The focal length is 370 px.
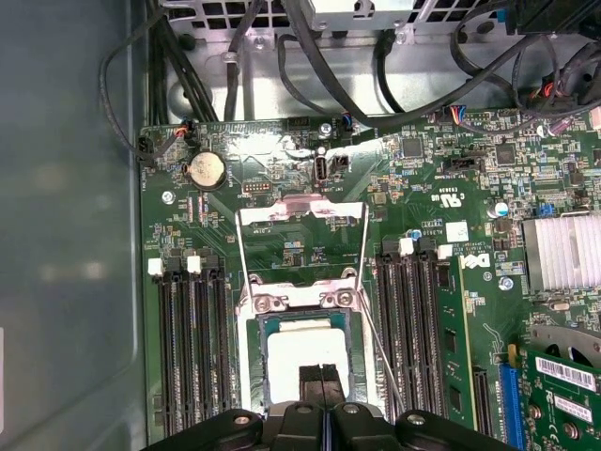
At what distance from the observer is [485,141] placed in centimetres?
22.8

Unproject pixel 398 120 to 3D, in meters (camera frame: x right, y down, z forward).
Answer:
(0.058, -0.063, 0.217)

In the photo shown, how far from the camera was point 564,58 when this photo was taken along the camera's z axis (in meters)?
0.242

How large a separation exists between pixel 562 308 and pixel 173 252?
0.753 ft

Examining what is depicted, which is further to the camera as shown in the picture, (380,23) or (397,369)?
(397,369)

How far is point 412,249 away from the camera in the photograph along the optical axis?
0.203 metres

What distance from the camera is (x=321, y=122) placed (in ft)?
0.739

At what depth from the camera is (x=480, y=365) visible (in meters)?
0.215

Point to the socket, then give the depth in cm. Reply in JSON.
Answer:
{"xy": [249, 367], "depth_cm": 20.8}

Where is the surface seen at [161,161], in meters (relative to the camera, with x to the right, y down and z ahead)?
(-0.081, -0.040, 0.219)

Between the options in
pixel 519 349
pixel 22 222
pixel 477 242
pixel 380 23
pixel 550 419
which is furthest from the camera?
pixel 477 242

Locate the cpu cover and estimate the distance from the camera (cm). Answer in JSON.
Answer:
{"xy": [300, 211], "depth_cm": 21.5}

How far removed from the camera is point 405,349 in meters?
0.211

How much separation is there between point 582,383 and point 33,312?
21.9 cm

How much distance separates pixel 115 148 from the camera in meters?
0.193

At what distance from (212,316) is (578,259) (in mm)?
213

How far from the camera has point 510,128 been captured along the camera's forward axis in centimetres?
23.0

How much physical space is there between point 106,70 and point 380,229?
0.169m

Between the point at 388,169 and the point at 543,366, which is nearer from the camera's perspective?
the point at 543,366
